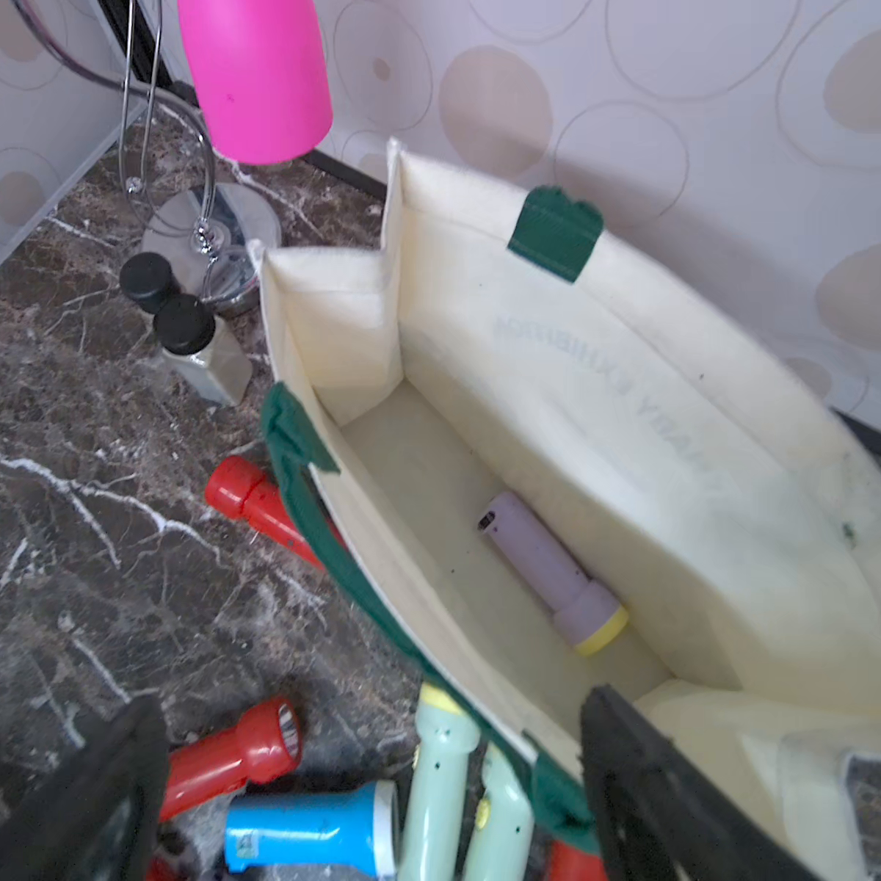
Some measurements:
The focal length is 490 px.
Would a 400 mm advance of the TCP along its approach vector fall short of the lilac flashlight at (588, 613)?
No.
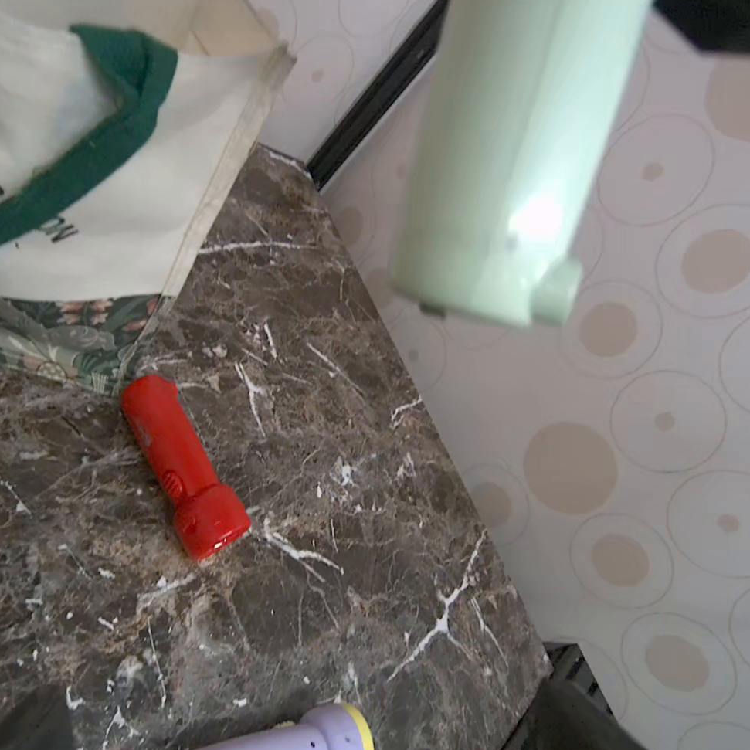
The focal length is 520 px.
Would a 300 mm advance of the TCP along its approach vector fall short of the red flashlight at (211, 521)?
No.
